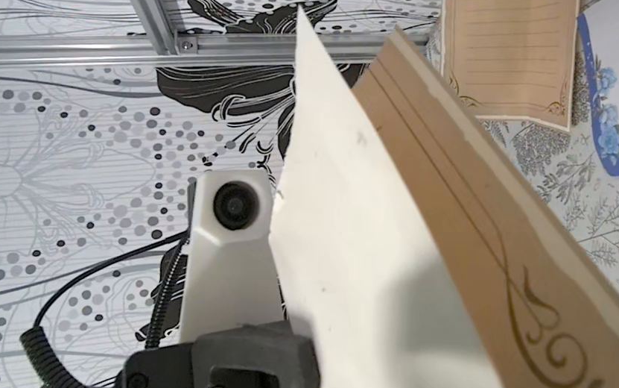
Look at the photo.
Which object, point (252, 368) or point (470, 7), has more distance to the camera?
Point (470, 7).

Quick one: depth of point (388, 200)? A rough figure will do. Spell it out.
Four inches.

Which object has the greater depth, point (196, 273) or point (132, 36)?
Point (132, 36).

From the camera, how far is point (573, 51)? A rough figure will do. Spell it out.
Sixteen inches.

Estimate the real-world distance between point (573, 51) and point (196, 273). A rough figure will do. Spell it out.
Fourteen inches.

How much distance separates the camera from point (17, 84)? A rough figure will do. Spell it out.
Thirty-two inches.

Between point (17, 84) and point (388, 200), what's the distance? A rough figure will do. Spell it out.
Thirty-four inches.

